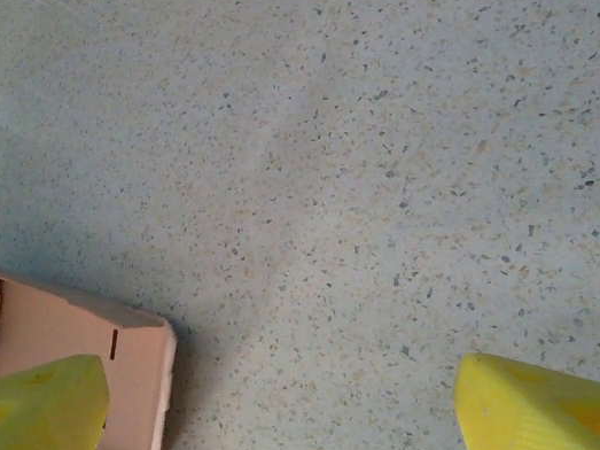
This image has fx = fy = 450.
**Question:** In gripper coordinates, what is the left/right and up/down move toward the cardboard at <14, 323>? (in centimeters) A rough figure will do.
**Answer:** 21 centimeters to the left, then 16 centimeters down

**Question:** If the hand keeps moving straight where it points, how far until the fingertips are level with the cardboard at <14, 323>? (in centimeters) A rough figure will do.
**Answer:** approx. 21 centimeters

